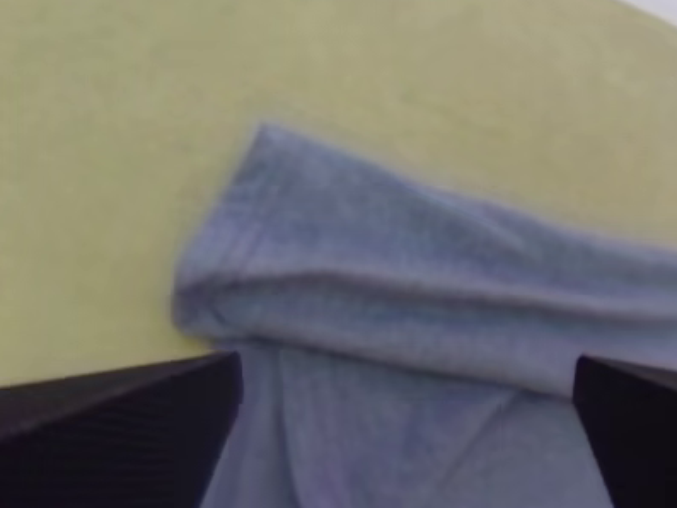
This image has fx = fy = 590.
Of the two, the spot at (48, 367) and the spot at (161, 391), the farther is the spot at (48, 367).
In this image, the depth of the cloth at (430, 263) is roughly 25 cm.
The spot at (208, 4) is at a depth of 28 cm.
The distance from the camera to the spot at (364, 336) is 24 cm.
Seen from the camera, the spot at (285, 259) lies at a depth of 23 cm.
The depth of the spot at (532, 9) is 32 cm.
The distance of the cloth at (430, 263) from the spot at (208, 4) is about 17 cm.
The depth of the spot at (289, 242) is 23 cm.
